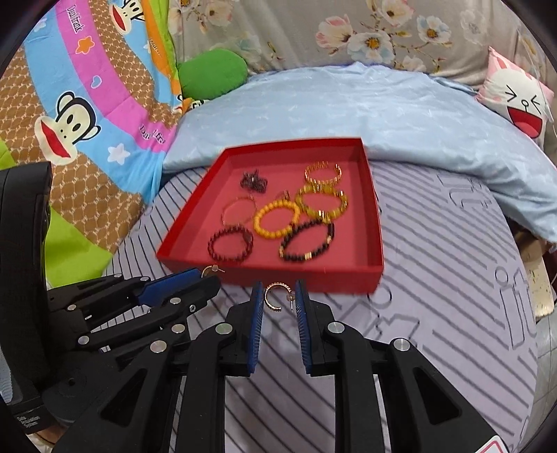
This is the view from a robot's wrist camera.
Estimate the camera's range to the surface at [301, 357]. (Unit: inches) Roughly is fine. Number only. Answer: 7
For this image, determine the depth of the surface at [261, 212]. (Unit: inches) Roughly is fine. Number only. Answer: 12
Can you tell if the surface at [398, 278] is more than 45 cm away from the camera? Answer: No.
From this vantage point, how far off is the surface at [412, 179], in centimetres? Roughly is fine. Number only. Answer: 28
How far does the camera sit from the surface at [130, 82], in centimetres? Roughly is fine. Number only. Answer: 42
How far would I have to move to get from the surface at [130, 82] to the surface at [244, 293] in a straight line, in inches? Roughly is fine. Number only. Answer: 28
